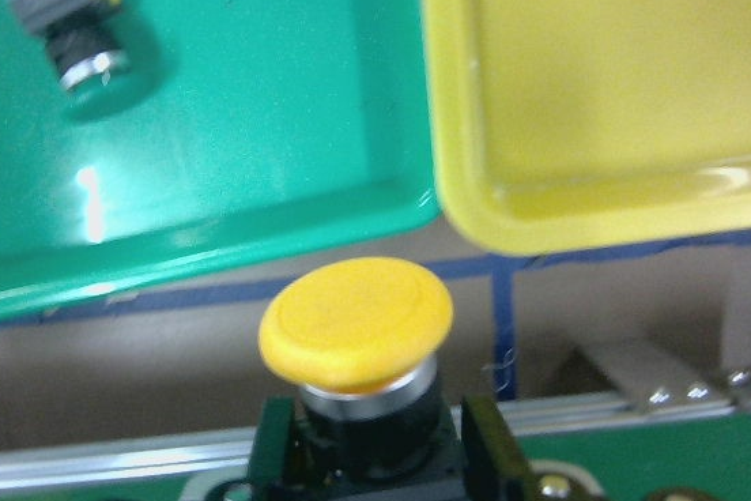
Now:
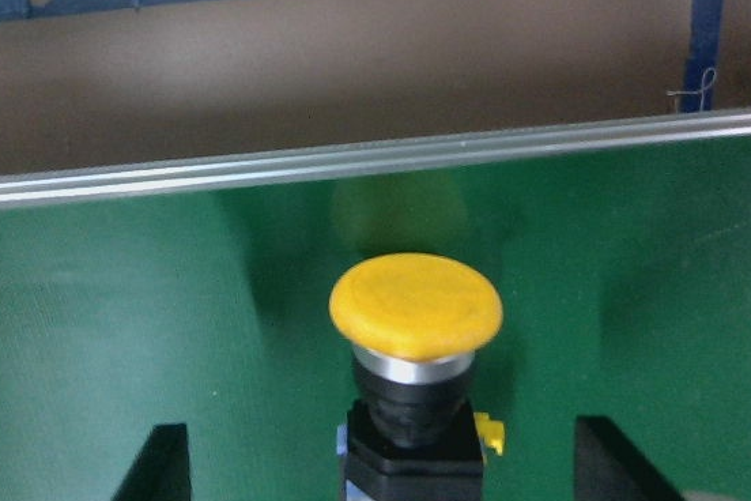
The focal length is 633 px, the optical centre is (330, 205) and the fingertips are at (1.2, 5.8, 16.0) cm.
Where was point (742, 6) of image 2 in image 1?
[526, 309]
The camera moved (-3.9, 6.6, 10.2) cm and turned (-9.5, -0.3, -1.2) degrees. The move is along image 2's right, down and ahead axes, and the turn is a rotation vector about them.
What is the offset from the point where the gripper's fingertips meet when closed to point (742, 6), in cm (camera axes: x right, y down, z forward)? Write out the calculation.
Same point in image 1: (526, 309)
Lens distortion: small
Corrected for the turn = (526, 309) rotated by (9.5, 0.3, 1.2) degrees = (526, 207)
Disparity in x = 526 - 742 = -216 px
Pixels from centre = 526 - 330 = 196 px
Depth = (focal length · move right - pixels from centre · move ahead) / disparity = (633 · (-3.9) - 196 · 10.2) / (-216) = (-2468.7 - 1999.2) / (-216) = -4467.9 / (-216) = 20.7 cm
Right of the camera = (x - centre x) · depth / focal length = (742 - 330) · 20.7 / 633 = 13.5 cm
Down from the camera = (y - centre y) · depth / focal length = (6 - 205) · 20.7 / 633 = -6.5 cm
From the fingertips = (right, down, depth) - fingertips = (13.5, -6.5, 20.7) - (1.2, 5.8, 16.0) = (12.3, -12.3, 4.7) cm
Is that point where the fingertips would close? no
